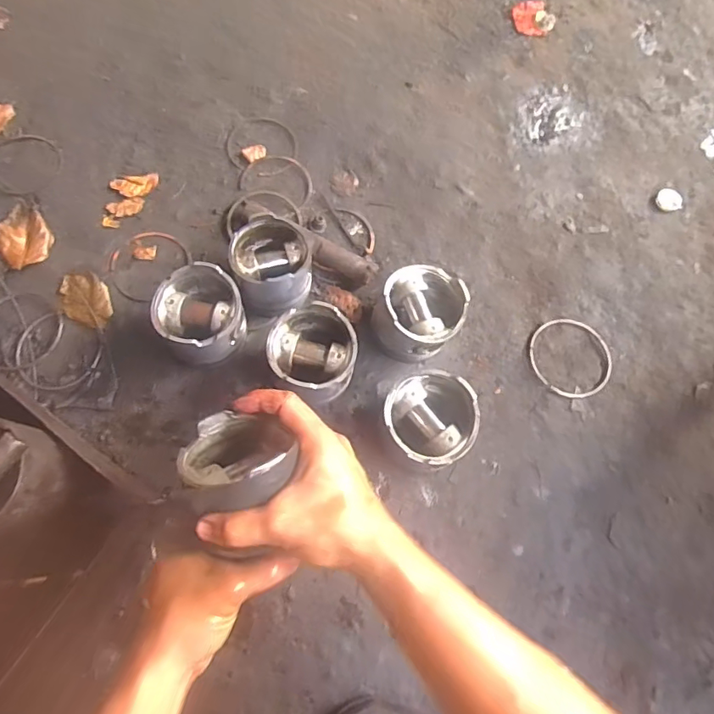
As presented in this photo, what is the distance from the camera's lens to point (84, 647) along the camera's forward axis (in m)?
0.519

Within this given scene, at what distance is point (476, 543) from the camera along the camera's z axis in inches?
22.66

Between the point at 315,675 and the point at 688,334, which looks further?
the point at 688,334

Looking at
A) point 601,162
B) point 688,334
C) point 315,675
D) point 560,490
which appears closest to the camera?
point 315,675

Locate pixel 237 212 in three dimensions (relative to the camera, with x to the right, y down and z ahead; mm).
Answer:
(-159, -194, 657)

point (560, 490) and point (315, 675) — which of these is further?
point (560, 490)

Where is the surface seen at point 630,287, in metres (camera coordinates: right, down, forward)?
(0.352, -0.093, 0.681)

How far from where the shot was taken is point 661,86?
0.776 meters

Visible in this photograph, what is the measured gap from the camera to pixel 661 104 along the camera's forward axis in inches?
30.21

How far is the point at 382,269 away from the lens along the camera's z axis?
2.199ft

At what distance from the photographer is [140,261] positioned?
0.637 m

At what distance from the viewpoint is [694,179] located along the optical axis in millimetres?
733

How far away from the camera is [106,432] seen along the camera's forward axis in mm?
571

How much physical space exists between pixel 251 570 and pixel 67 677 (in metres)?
0.294

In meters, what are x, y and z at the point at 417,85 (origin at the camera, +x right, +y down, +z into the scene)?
(0.090, -0.408, 0.736)

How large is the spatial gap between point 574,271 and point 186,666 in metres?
0.603

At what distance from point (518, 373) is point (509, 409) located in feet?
0.157

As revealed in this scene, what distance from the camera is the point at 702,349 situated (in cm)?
66.6

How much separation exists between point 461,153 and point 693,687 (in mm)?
655

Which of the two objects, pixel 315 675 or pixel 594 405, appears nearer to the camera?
pixel 315 675

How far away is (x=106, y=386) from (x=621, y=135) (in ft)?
2.570

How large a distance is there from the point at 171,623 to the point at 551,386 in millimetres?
476

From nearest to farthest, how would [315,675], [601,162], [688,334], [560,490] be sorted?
[315,675] < [560,490] < [688,334] < [601,162]
